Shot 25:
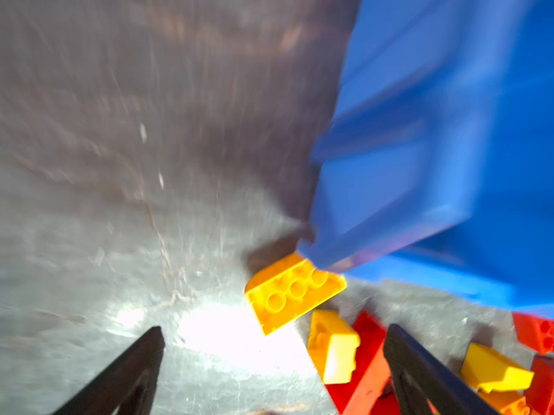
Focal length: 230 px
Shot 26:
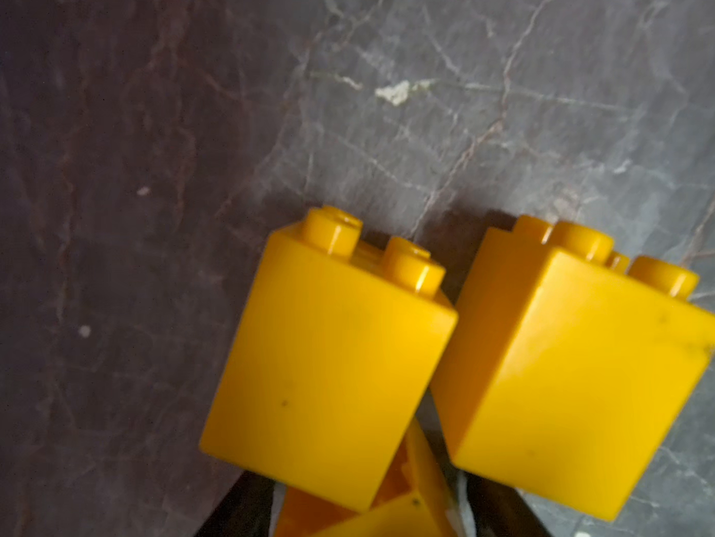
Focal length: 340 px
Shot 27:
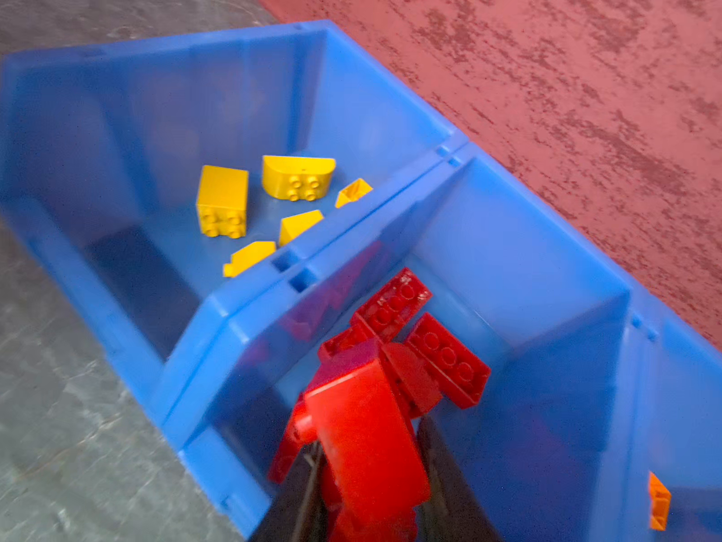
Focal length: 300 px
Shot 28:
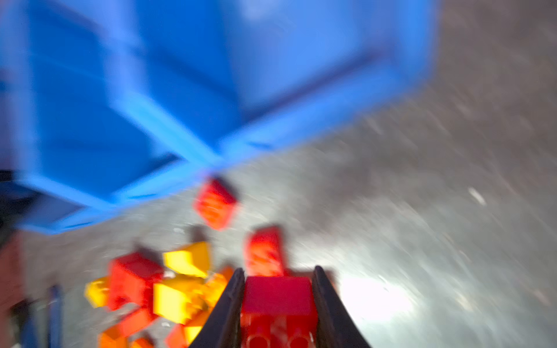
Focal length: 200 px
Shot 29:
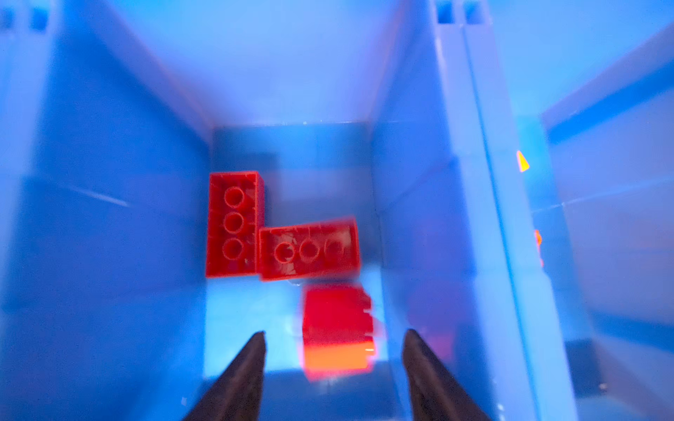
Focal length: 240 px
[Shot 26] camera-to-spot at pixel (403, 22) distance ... 7.5 cm
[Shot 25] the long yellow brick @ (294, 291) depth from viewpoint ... 15.2 cm
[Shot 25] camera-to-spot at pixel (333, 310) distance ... 18.8 cm
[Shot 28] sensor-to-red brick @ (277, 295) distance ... 8.1 cm
